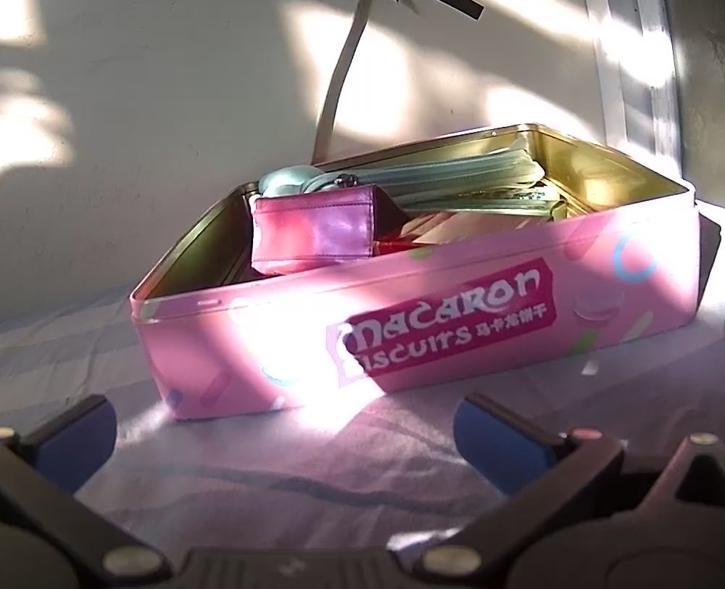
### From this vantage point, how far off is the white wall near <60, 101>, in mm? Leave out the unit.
458

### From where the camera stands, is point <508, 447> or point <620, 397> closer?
point <508, 447>

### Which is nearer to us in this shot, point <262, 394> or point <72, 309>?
point <262, 394>

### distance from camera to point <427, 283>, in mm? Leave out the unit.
238

